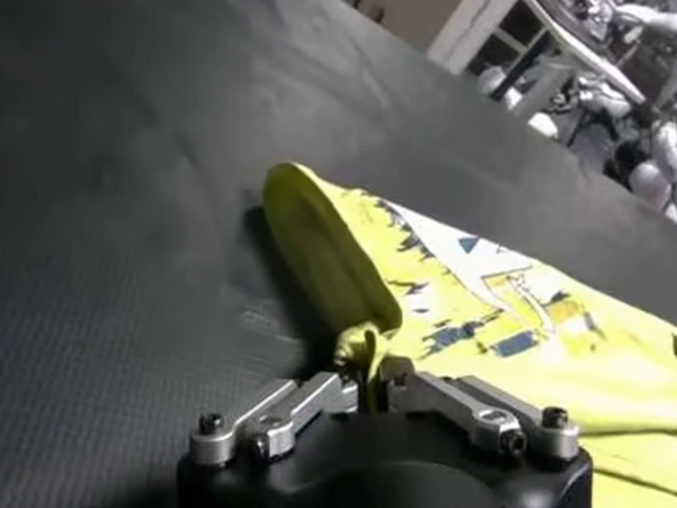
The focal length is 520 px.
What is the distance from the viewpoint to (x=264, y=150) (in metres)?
0.283

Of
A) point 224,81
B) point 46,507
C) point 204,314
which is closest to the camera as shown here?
point 46,507

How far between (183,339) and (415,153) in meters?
0.239

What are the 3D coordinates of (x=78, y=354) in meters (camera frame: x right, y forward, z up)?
(-0.084, 0.168, -0.032)

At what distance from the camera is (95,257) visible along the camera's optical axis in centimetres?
19.1

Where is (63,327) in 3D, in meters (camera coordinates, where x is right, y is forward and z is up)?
(-0.089, 0.170, -0.024)

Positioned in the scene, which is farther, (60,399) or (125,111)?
(125,111)

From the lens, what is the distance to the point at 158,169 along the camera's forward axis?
0.233m

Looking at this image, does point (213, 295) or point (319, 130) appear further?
point (319, 130)

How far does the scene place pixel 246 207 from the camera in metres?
0.264

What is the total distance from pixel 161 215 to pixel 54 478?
10.8 cm

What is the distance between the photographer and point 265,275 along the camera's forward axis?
235 mm

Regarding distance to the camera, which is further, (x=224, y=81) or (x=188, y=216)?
(x=224, y=81)

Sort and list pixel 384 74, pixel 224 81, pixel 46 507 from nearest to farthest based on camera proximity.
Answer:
pixel 46 507
pixel 224 81
pixel 384 74

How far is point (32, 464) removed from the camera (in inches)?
5.74

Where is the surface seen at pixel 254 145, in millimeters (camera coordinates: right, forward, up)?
(-45, 281, 59)

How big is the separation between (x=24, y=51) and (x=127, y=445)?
18.1 cm

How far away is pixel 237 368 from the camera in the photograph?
19.8 cm

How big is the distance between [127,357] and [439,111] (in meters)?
0.347

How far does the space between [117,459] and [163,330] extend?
0.047 metres

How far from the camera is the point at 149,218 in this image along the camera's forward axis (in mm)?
215

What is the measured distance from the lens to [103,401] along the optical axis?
164 mm

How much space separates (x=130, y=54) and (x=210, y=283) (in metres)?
0.140
